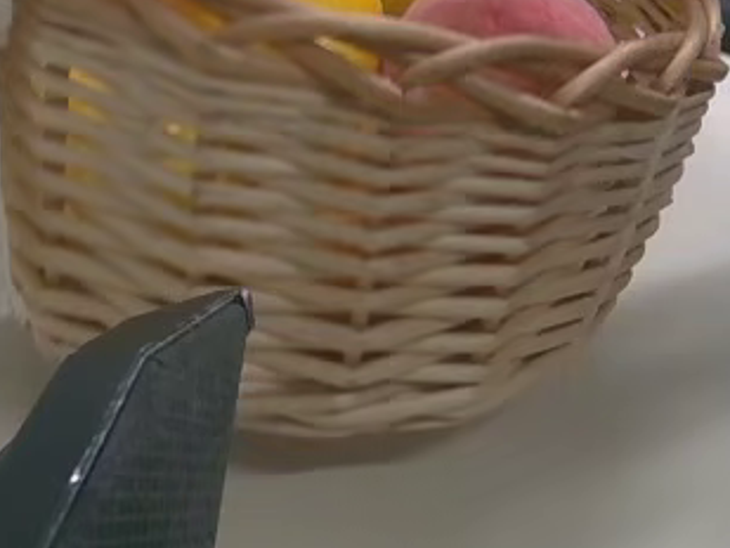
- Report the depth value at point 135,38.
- Maybe 17.2 cm.
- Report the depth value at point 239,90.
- Maybe 17.1 cm.
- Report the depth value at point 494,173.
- Maybe 18.8 cm.
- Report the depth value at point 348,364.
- Maybe 20.6 cm.
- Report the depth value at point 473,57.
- Maybe 16.8 cm.
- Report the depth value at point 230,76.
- Maybe 16.9 cm.
